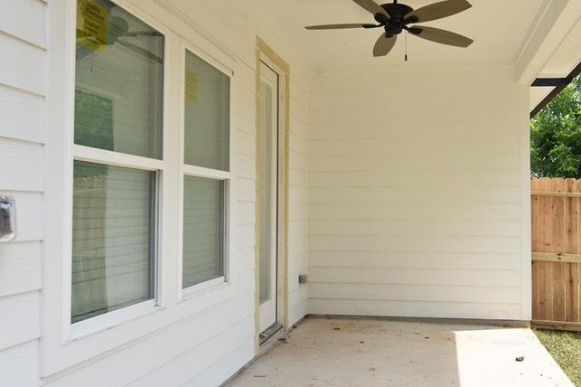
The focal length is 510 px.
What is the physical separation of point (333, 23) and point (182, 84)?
6.50 feet

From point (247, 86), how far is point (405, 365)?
2.41 meters

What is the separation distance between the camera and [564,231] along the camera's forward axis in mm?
5108

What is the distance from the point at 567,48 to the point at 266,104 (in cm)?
275

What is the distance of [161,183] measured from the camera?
262 centimetres

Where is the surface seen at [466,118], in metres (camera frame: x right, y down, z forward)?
(1.86, -0.79, 5.18)

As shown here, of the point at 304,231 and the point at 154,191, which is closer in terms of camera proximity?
the point at 154,191

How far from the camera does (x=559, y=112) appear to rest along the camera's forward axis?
14.9m

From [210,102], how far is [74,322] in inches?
64.1

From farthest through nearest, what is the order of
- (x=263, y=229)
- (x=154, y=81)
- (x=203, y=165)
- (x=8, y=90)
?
(x=263, y=229) → (x=203, y=165) → (x=154, y=81) → (x=8, y=90)

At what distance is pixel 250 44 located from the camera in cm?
389

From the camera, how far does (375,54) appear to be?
158 inches

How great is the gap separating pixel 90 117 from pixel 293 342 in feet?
9.81

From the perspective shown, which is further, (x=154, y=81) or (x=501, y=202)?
(x=501, y=202)

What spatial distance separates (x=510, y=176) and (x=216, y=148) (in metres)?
3.26

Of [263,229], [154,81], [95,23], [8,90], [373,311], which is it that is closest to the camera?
[8,90]

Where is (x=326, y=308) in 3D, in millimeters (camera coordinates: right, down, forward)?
(399, 1260, 5516)

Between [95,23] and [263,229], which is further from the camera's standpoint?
[263,229]

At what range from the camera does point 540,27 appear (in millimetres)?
3840

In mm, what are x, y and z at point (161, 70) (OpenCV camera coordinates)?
(-651, -621, 2636)

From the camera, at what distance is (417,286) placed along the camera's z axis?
5290mm

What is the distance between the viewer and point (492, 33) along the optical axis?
432cm

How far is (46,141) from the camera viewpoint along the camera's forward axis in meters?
1.87
